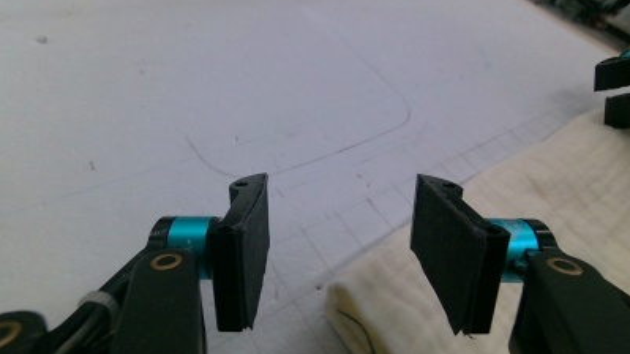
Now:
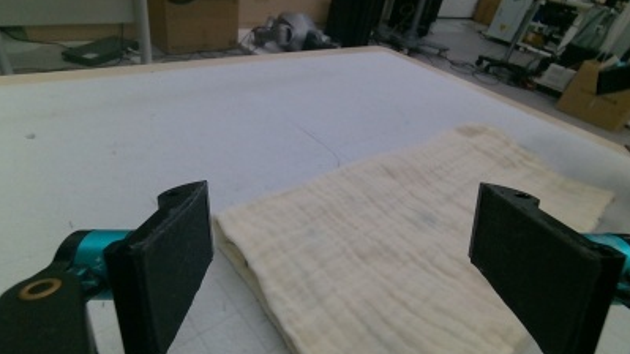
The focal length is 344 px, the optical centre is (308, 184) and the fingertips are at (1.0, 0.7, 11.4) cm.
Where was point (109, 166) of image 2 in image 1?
[137, 91]
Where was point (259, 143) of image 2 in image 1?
[314, 75]
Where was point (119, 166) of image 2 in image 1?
[148, 92]
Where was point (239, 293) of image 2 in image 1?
[296, 280]
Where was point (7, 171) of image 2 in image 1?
[14, 85]
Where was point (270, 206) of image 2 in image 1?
[332, 166]
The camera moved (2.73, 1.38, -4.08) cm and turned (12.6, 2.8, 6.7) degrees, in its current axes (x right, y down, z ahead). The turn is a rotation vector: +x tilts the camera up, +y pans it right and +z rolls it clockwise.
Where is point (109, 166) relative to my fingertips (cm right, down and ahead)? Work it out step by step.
Same point in image 1: (137, 91)
Lens distortion: small
Corrected for the turn = (137, 91) rotated by (-12.6, -2.8, -6.7) degrees = (115, 189)
Shift in y = 189 - 166 = 23 px
Pixels from centre = 189 - 184 = 5 px
Depth = (focal length * move down - pixels from centre * move ahead) / shift = (344 * 1.38 - 5 * (-4.08)) / 23 = (474.72 - (-20.4)) / 23 = 495.12 / 23 = 21.5 cm
Right of the camera = (x - centre x) * depth / focal length = (109 - 308) * 21.5 / 344 = -12.4 cm
Down from the camera = (y - centre y) * depth / focal length = (166 - 184) * 21.5 / 344 = -1.1 cm
From the fingertips = (right, down, depth) - fingertips = (-12.4, -1.1, 21.5) - (1.0, 0.7, 11.4) = (-13.4, -1.8, 10.1) cm
Would closing now pinch that exact spot? no
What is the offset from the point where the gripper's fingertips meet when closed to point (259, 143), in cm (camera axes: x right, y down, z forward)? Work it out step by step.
Same point in image 1: (314, 75)
Lens distortion: small
Corrected for the turn = (314, 75) rotated by (-12.6, -2.8, -6.7) degrees = (289, 155)
Shift in x = 289 - 259 = 30 px
Pixels from centre = 289 - 308 = -19 px
Depth = (focal length * move right - pixels from centre * move ahead) / shift = (344 * 2.73 - (-19) * (-4.08)) / 30 = (939.12 - 77.52) / 30 = 861.6 / 30 = 28.7 cm
Right of the camera = (x - centre x) * depth / focal length = (259 - 308) * 28.7 / 344 = -4.1 cm
Down from the camera = (y - centre y) * depth / focal length = (143 - 184) * 28.7 / 344 = -3.4 cm
From the fingertips = (right, down, depth) - fingertips = (-4.1, -3.4, 28.7) - (1.0, 0.7, 11.4) = (-5.1, -4.1, 17.3) cm
Would closing now pinch that exact spot? no
